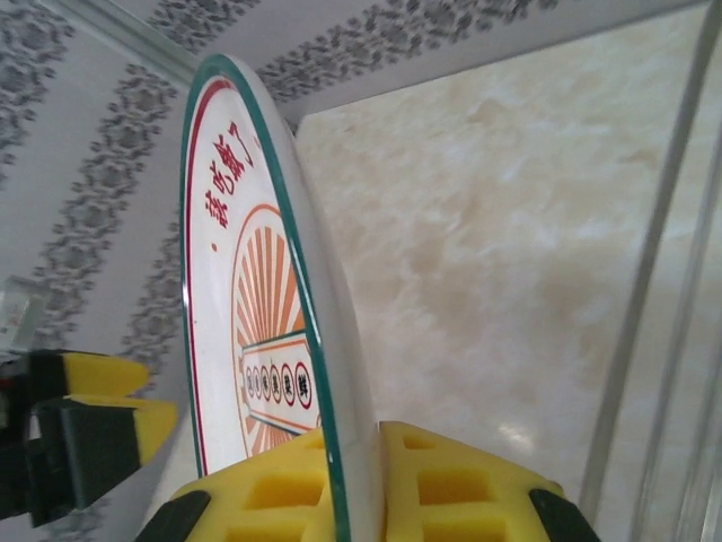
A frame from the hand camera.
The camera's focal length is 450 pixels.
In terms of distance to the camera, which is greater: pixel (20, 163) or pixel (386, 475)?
Probably pixel (20, 163).
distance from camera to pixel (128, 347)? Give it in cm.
That's 64.2 centimeters.
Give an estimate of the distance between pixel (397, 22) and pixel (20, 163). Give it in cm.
I'd say 48.1 centimeters.
